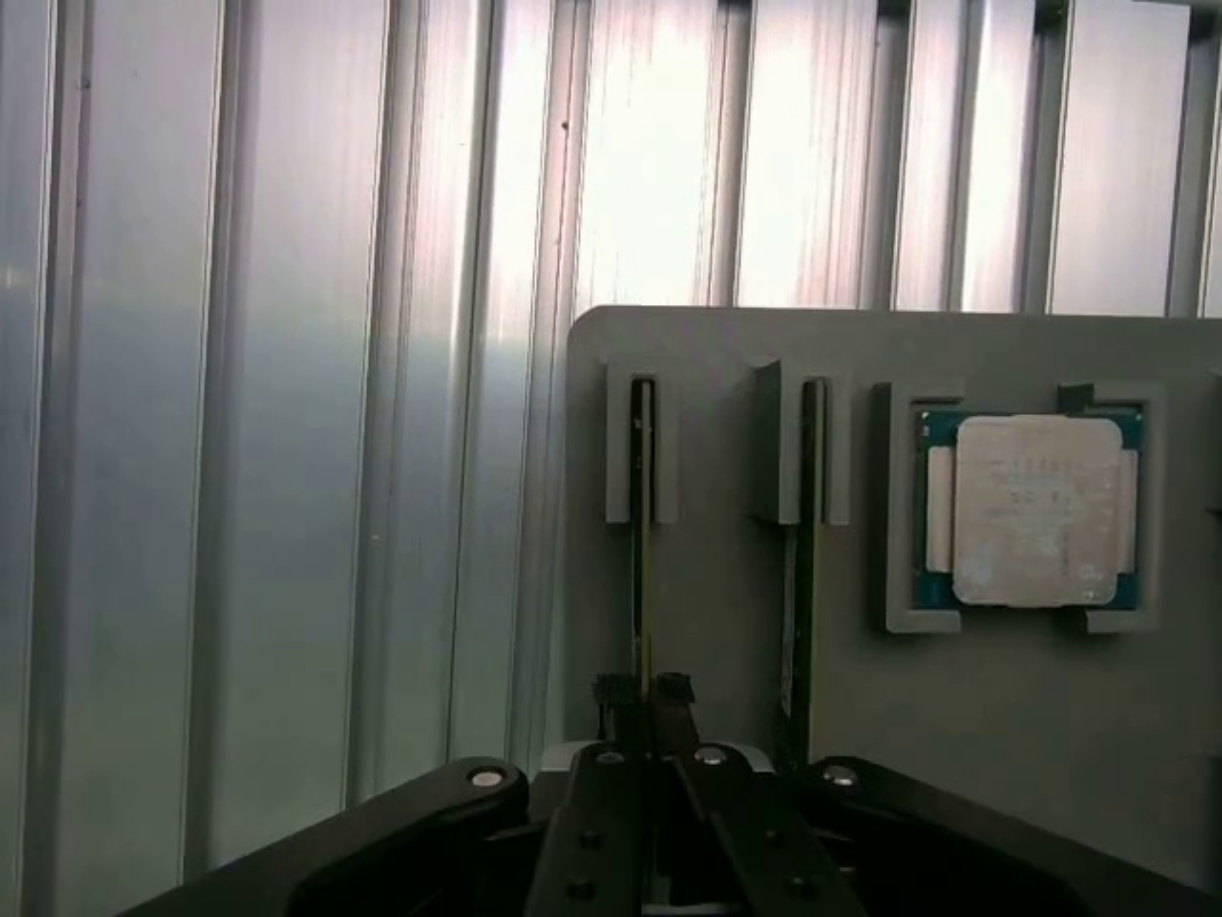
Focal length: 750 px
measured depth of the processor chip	6.6 in
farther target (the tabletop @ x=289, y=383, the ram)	The tabletop
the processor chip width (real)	1.6 in
